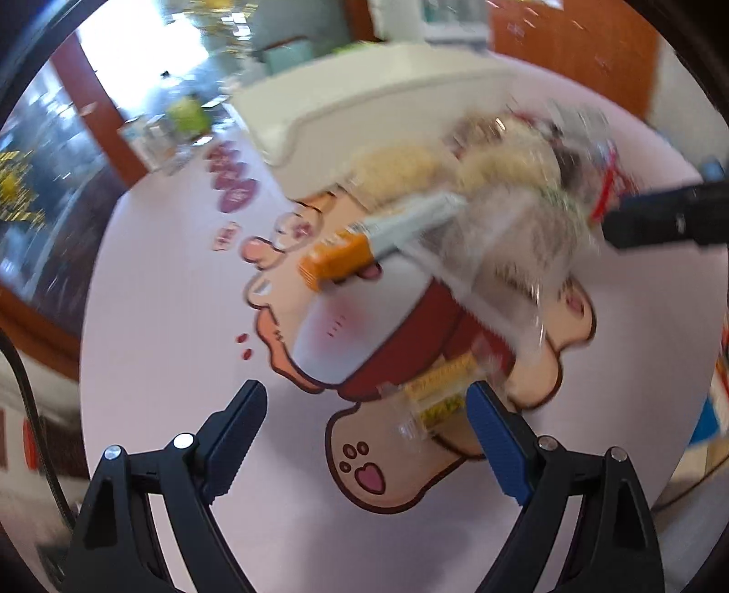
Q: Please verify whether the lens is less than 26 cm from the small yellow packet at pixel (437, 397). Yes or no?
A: Yes
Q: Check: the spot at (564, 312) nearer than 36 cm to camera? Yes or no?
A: Yes
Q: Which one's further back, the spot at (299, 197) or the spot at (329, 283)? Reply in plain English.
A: My answer is the spot at (299, 197).
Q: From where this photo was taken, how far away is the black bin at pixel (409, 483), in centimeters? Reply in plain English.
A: I don't see any black bin in this image.
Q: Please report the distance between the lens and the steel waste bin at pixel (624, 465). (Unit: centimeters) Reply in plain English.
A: This image doesn't seem to have a steel waste bin in it.
